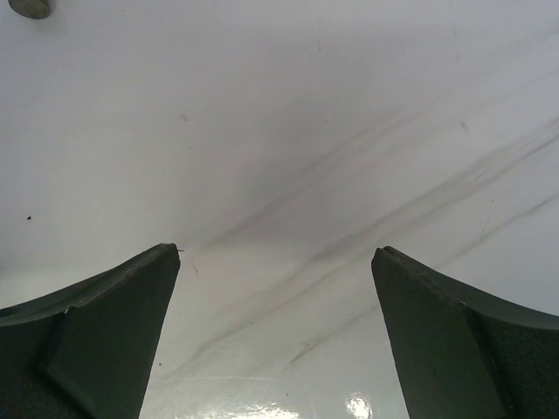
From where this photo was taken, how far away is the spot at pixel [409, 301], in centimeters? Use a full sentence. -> The spot at pixel [409, 301] appears at a camera distance of 11.1cm.
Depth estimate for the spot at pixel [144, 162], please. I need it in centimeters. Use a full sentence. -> The spot at pixel [144, 162] has a depth from the camera of 21.0cm.
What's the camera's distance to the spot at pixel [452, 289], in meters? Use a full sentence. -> In this image, the depth of the spot at pixel [452, 289] is roughly 0.094m.
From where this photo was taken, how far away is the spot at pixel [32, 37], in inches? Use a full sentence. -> The spot at pixel [32, 37] has a depth from the camera of 8.3in.
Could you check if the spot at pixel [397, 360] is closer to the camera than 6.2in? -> Yes.
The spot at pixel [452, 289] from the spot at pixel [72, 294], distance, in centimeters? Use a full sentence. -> Measured point to point, the spot at pixel [452, 289] and the spot at pixel [72, 294] are 10.1cm apart.
